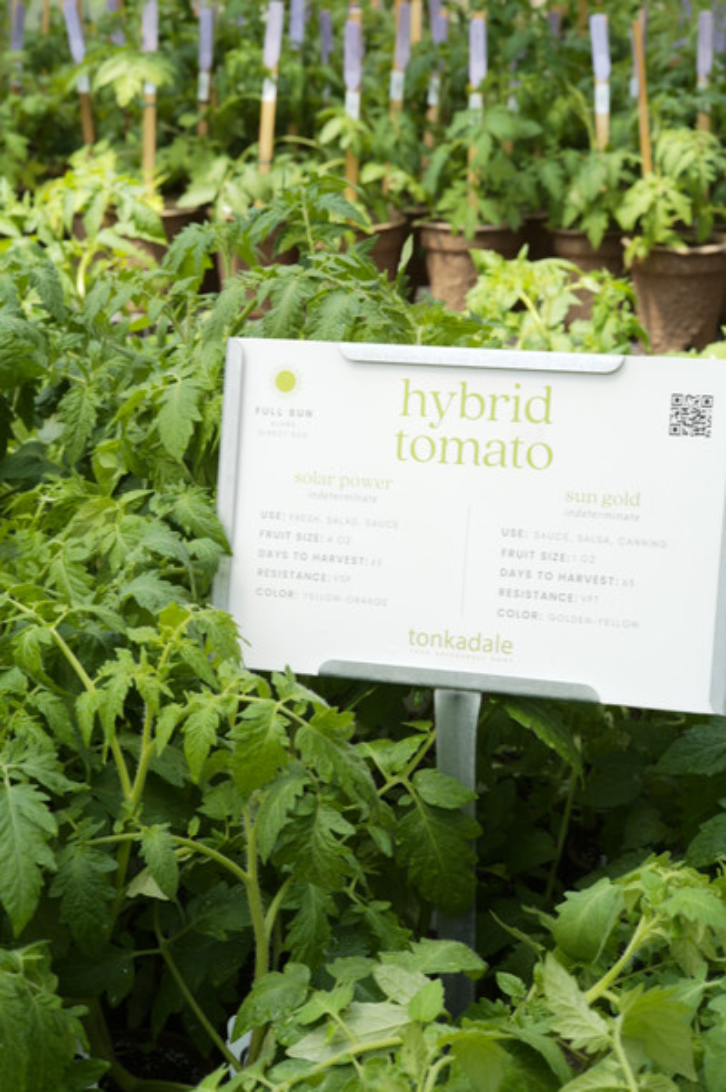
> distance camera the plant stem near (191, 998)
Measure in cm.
182.4 cm, roughly.
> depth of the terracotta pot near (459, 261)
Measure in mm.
Looks like 3284 mm.
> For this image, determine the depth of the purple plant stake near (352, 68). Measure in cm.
Its depth is about 313.3 cm.
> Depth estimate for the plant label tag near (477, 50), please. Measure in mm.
It's about 3140 mm away.
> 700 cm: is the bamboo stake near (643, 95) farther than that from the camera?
no
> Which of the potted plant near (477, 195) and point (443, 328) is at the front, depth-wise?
The nearer one is point (443, 328).
